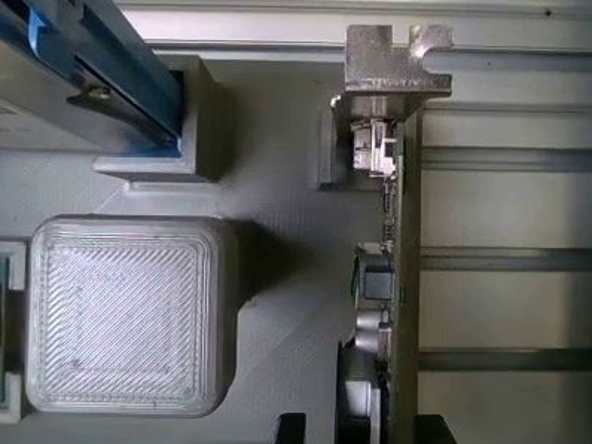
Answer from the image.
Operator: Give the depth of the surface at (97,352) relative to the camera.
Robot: ~8.2 cm
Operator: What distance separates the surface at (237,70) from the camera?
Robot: ~22.4 cm
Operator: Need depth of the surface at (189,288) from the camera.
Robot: ~8.2 cm
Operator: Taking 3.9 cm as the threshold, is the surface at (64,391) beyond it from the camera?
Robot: yes
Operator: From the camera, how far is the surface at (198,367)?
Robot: ~8.2 cm
